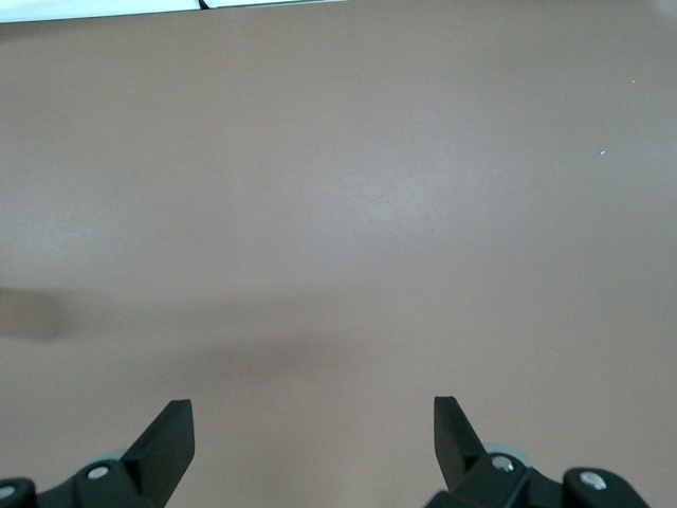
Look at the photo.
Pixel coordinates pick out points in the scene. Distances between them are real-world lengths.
The distance from the spot at pixel (392, 64) to the spot at pixel (216, 405) is 604 millimeters.
As far as I can tell, the spot at pixel (33, 143) is 627 millimeters from the camera.
The depth of the spot at pixel (287, 33) is 624 millimeters.
The distance between the lens and the spot at pixel (392, 64) is 628 millimeters.
The spot at pixel (546, 368) sits 655 millimeters from the camera.
As far as I can tell, the spot at pixel (267, 453) is 657 millimeters from the camera.
The image puts the spot at pixel (216, 405) at a depth of 652 millimeters.
